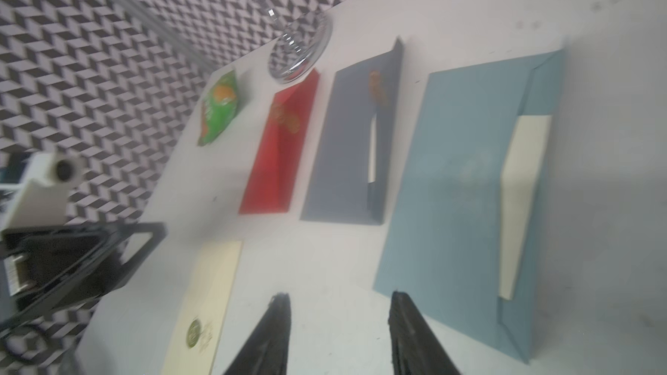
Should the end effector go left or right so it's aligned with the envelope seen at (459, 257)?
I'm going with right.

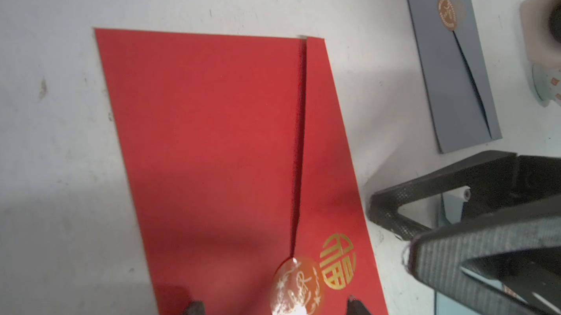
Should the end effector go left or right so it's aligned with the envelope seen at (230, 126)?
I'm going with left.

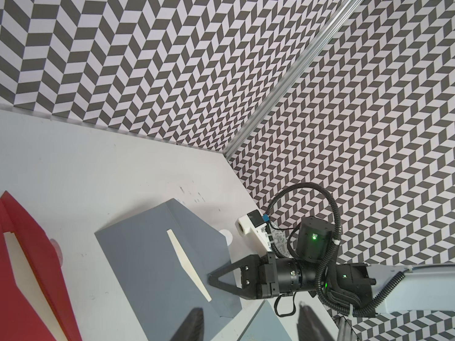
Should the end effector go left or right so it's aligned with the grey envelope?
I'm going with left.

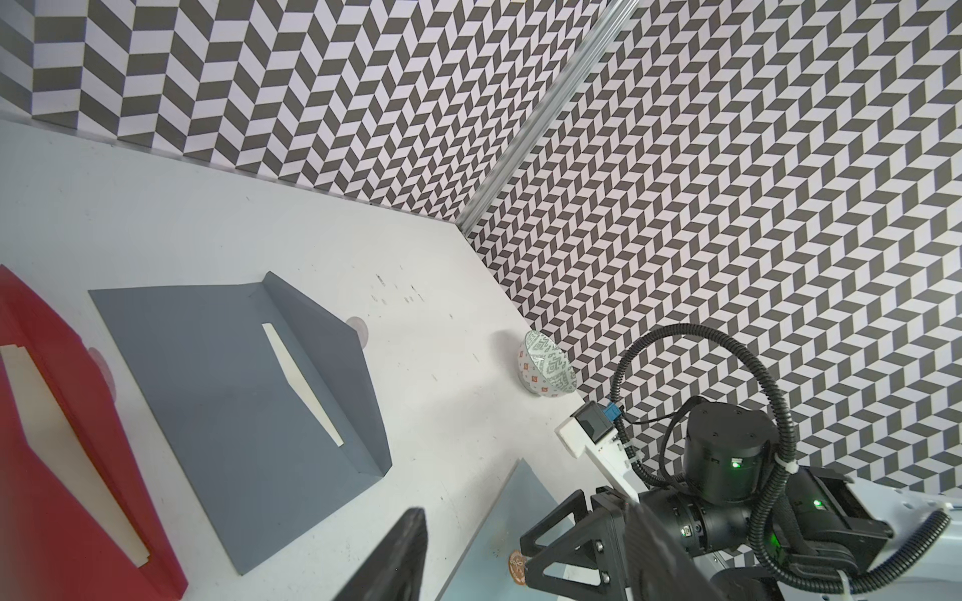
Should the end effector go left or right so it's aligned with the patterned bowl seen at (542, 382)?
I'm going with right.

